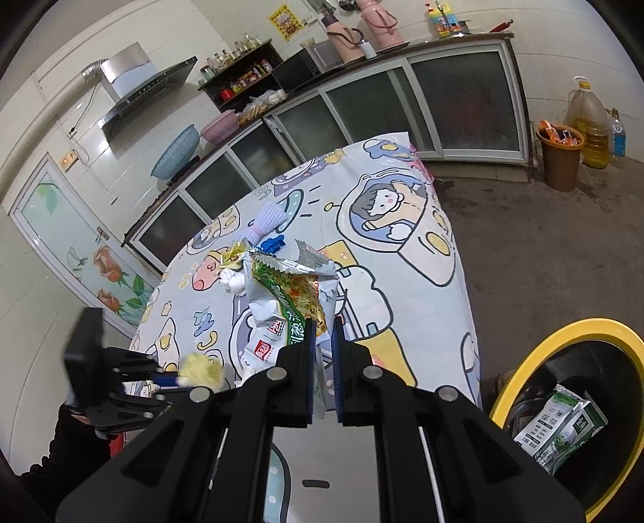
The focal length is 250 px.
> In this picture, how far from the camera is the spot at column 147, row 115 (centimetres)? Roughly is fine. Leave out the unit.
151
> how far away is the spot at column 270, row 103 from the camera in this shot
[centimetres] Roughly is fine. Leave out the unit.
173
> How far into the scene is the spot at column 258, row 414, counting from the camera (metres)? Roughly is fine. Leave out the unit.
0.06
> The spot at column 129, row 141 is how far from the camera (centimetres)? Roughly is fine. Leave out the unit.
147
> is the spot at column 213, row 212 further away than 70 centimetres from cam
yep
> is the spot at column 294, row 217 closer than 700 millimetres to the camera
yep
